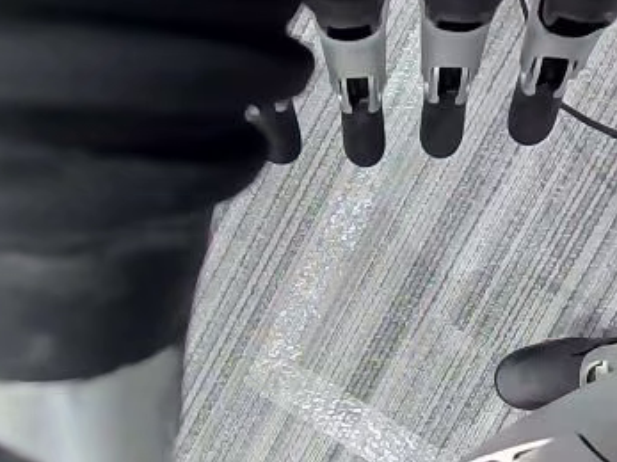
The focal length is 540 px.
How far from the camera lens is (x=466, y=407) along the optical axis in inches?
21.95

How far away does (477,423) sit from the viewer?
21.77 inches

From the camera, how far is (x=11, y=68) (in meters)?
0.047

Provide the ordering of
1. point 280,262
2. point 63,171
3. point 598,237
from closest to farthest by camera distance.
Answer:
point 63,171
point 598,237
point 280,262

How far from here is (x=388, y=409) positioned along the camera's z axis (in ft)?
1.917

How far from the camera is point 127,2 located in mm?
47

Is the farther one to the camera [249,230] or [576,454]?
[249,230]

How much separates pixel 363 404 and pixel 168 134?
1.905 ft

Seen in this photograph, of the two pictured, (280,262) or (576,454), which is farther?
(280,262)

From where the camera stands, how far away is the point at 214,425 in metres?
0.652

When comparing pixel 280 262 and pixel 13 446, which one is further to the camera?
pixel 280 262

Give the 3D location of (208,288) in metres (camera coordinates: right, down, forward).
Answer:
(-0.121, 0.072, 0.667)

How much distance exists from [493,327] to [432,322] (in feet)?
0.210

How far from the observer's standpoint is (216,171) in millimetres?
60

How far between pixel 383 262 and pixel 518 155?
18.5 cm

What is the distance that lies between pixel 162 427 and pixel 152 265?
0.078 feet

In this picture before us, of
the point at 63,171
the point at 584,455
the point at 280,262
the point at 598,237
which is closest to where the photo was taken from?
the point at 63,171

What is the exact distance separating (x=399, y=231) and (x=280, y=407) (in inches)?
9.82

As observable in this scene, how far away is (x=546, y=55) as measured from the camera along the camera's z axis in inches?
5.33

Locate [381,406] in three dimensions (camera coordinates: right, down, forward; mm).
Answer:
(82, 196, 587)

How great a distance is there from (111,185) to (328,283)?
56.8 centimetres

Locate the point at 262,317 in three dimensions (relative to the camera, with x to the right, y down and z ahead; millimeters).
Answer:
(-54, 104, 642)

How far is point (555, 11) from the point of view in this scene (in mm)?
118
